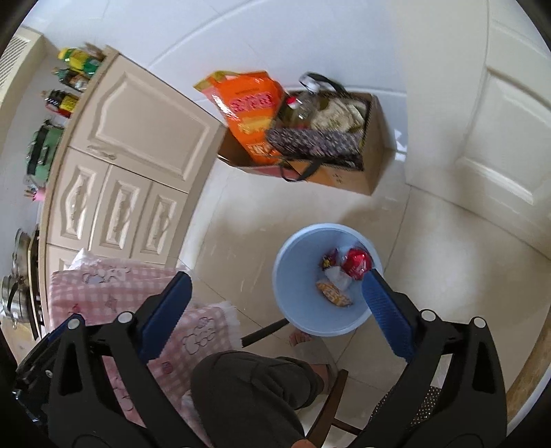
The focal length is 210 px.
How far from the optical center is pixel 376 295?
0.302ft

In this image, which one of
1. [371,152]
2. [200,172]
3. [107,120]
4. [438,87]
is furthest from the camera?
[200,172]

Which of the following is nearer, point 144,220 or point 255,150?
point 255,150

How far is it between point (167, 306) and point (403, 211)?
697mm

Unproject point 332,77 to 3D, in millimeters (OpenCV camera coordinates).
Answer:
(139, -335, 441)

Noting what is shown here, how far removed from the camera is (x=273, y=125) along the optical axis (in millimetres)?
568

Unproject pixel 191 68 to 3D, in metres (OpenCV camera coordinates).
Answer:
(-0.294, -0.498, 0.570)

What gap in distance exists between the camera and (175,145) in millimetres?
880

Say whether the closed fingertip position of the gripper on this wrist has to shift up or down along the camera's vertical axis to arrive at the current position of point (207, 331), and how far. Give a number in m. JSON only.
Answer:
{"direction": "down", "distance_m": 0.183}

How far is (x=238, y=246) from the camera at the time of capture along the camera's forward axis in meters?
0.904

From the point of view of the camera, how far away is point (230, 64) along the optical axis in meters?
0.513

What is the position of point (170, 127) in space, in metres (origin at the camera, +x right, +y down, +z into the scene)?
(-0.487, -0.388, 0.829)

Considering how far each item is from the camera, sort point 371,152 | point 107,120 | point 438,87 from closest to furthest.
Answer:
point 438,87 < point 371,152 < point 107,120

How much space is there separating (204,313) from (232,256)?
1.875 ft

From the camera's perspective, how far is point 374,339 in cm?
54.2

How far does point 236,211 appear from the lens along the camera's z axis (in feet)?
3.129

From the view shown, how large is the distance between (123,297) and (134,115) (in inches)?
29.27

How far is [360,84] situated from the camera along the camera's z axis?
42.1cm

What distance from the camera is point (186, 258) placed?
3.470 feet

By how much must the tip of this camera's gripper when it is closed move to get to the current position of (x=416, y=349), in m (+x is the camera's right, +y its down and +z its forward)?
(0.050, 0.014, -0.075)

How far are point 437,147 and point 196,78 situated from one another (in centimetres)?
79.0

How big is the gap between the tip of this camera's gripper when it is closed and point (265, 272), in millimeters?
712

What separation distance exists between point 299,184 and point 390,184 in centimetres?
34.5

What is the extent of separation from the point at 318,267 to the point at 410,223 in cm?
33.4

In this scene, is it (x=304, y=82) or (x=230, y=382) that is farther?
(x=304, y=82)

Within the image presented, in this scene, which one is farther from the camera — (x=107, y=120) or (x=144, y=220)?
(x=144, y=220)

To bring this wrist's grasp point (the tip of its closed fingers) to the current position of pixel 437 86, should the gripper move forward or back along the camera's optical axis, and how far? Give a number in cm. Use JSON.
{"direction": "forward", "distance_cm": 7.2}
